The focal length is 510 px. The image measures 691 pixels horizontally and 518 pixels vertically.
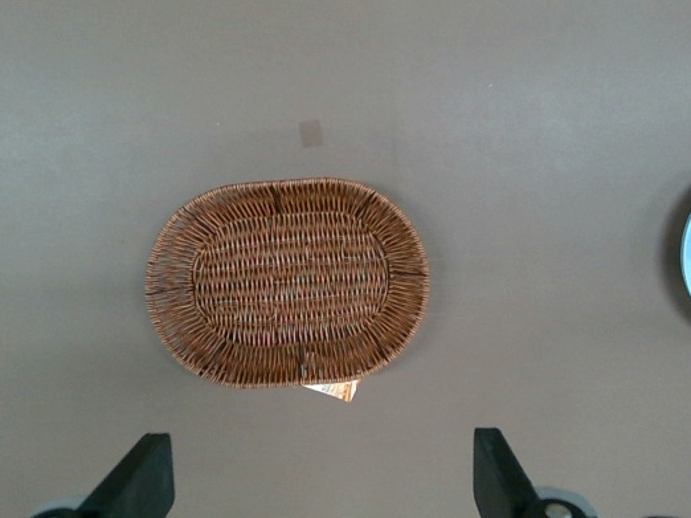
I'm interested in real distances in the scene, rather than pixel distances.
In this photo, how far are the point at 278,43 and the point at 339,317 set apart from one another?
0.308 meters

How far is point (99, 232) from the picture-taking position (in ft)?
1.896

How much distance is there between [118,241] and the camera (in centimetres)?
58.0

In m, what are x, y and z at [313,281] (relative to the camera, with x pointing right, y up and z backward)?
(-0.036, -0.025, -0.580)

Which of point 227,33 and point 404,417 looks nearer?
point 227,33

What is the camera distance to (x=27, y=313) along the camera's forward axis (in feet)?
1.929

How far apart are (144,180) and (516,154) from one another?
41.6 cm

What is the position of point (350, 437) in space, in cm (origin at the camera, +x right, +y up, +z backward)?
(0.6, -21.2, -61.3)

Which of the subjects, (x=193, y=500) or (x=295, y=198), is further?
(x=193, y=500)

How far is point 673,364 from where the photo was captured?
0.602m

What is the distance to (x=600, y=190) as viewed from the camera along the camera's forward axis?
57.5 centimetres

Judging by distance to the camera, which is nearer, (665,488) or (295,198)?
(295,198)

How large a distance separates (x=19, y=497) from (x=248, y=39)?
0.598 m

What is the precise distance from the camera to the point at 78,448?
1.998ft

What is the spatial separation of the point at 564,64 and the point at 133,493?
0.590 meters

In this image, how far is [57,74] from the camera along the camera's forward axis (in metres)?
0.555

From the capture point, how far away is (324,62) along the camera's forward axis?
0.555 meters

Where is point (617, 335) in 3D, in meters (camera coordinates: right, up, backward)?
(0.321, -0.091, -0.598)

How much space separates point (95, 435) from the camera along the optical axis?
60.7 cm

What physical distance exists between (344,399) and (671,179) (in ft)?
1.491

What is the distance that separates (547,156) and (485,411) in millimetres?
307
